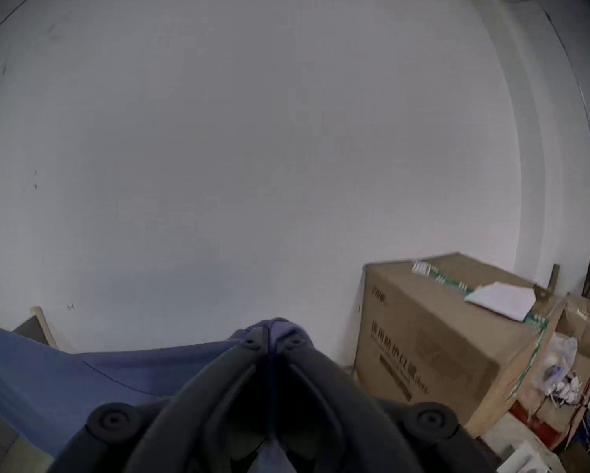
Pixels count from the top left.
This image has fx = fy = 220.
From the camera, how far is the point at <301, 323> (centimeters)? 81.9 cm
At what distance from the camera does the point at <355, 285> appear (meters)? 0.840 m
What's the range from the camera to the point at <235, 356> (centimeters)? 8.0 cm
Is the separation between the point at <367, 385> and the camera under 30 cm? no
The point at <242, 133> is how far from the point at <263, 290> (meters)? 0.531 m
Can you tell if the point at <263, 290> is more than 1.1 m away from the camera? no
